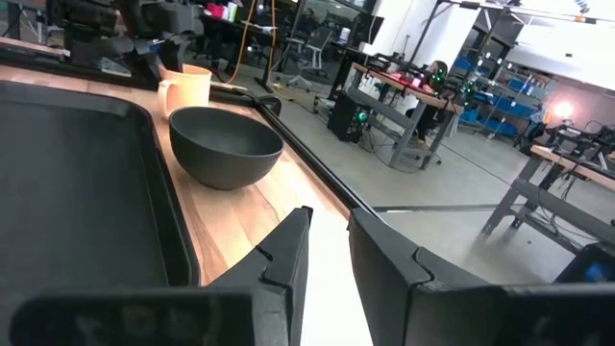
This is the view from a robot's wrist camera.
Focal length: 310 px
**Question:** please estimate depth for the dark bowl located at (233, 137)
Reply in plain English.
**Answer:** The distance from the camera to the dark bowl is 475 millimetres.

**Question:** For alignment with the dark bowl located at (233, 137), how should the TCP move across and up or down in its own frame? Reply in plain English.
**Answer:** To center the dark bowl located at (233, 137) on the tool axis, the gripper moves 120 millimetres to the left and 60 millimetres down.

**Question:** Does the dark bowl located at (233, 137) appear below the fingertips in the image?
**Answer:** No.

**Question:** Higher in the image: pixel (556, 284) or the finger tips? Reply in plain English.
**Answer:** In the image, the finger tips appear higher than pixel (556, 284).

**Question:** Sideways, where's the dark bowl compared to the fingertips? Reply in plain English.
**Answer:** The lateral shift required before the jaws line up with the dark bowl is 120 millimetres to the left.

